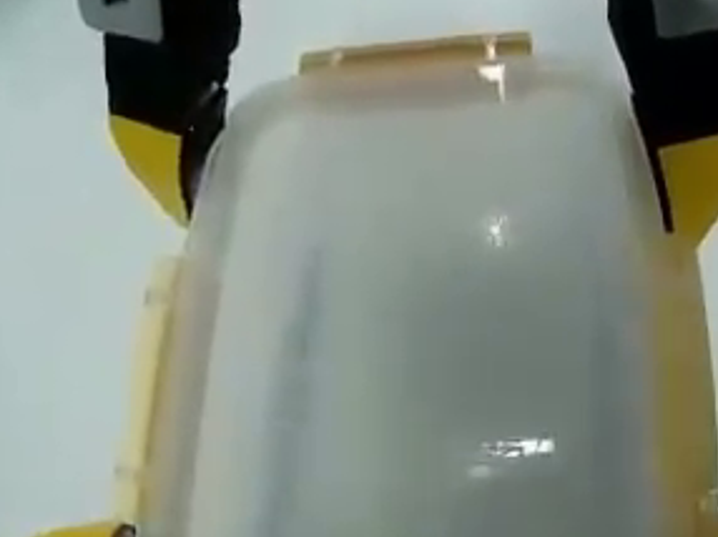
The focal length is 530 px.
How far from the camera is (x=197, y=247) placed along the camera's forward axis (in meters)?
0.193

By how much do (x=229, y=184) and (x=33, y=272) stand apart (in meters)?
0.139

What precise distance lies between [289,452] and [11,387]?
165 millimetres

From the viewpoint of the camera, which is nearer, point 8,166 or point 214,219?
point 214,219

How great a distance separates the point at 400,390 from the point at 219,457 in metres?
0.065

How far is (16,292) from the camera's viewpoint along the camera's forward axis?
24.7 cm

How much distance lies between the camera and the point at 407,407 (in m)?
0.159

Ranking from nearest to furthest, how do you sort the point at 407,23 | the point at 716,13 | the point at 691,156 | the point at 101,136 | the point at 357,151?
the point at 716,13 → the point at 691,156 → the point at 357,151 → the point at 407,23 → the point at 101,136

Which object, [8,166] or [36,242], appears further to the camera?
[8,166]

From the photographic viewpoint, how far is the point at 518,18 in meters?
0.228

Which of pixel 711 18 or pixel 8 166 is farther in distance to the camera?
pixel 8 166

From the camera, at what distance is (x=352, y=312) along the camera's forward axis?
17.3 centimetres

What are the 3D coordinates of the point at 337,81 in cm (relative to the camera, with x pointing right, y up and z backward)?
(-1.0, 7.3, -20.1)

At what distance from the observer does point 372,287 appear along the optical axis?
17.4 cm

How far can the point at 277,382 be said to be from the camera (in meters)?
0.171

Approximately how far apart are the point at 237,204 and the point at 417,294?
77mm

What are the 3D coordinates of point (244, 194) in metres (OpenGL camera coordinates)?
(-0.043, 0.028, -0.196)

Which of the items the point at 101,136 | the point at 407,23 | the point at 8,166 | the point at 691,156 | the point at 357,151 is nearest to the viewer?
the point at 691,156

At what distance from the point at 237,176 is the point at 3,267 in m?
0.175

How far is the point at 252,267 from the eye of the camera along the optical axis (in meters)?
0.186

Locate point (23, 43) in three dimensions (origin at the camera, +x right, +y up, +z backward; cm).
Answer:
(-31.9, 20.6, -39.1)

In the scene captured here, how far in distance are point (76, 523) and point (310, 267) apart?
0.488 ft

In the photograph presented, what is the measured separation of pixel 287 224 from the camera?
0.188 m
